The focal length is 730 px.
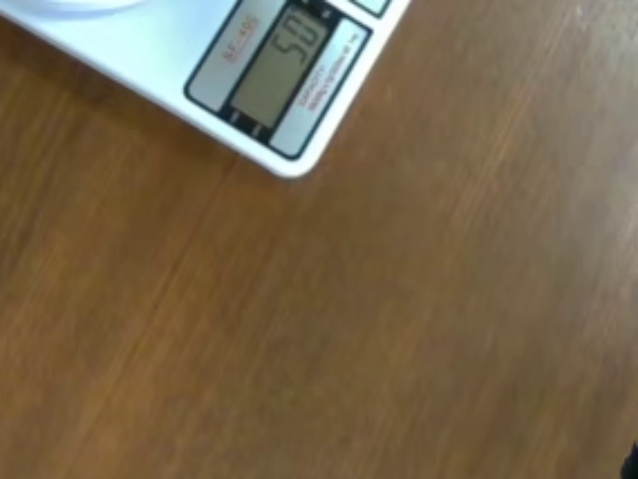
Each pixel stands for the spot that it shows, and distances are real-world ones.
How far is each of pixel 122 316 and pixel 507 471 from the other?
17.4cm

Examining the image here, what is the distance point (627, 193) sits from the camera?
0.329 metres

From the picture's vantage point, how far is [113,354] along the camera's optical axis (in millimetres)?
302

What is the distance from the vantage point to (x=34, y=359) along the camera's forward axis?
0.300 m

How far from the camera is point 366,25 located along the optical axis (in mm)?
311

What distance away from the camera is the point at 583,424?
0.316 m

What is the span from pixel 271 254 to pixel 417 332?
0.071 metres

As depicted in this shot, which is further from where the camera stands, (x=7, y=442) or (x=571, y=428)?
(x=571, y=428)

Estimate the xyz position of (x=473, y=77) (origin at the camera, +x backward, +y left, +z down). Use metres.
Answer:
(-0.329, -0.070, -0.074)

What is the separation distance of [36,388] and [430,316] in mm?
168

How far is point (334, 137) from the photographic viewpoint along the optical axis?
1.050ft

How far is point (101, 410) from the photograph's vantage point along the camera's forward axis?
300mm

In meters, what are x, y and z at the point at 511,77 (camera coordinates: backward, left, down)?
(-0.330, -0.087, -0.074)

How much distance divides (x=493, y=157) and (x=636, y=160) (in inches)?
2.61

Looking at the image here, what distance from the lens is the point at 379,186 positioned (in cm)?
32.0

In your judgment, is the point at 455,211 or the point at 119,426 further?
the point at 455,211

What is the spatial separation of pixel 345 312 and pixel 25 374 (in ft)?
0.446

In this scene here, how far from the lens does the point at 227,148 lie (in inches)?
12.41

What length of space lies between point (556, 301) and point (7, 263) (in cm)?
23.6

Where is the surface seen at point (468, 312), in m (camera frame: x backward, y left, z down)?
(-0.317, -0.064, 0.031)
